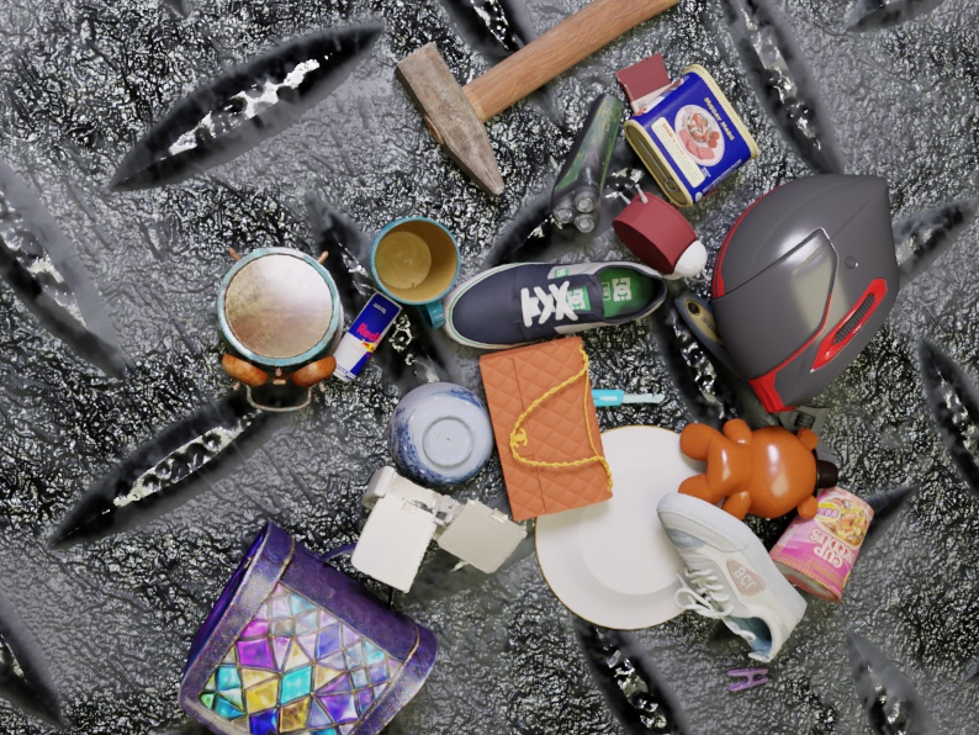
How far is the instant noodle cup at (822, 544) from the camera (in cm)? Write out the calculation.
Opposite edges: (843, 489), (800, 588)
Physical size ≈ 12.2 cm
Apparent size = sqrt((843 - 800)^2 + (588 - 489)^2) = 108 px
Focal length ≈ 1130 px
Depth = focal length * physical size / apparent size = 1130 * 12.2 / 108 = 127.6 cm
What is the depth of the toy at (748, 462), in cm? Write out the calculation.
Opposite edges: (683, 480), (836, 484)
Physical size ≈ 16.6 cm
Apparent size = sqrt((836 - 683)^2 + (484 - 480)^2) = 153 px
Depth = focal length * physical size / apparent size = 1130 * 16.6 / 153 = 122.6 cm
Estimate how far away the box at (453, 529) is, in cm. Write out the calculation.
Opposite edges: (363, 495), (511, 554)
Physical size ≈ 15.4 cm
Apparent size = sqrt((511 - 363)^2 + (554 - 495)^2) = 159 px
Depth = focal length * physical size / apparent size = 1130 * 15.4 / 159 = 109.4 cm
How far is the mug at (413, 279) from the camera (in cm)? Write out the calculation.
Opposite edges: (429, 219), (429, 326)
Physical size ≈ 10.5 cm
Apparent size = 326 - 219 = 107 px
Depth = focal length * physical size / apparent size = 1130 * 10.5 / 107 = 110.9 cm
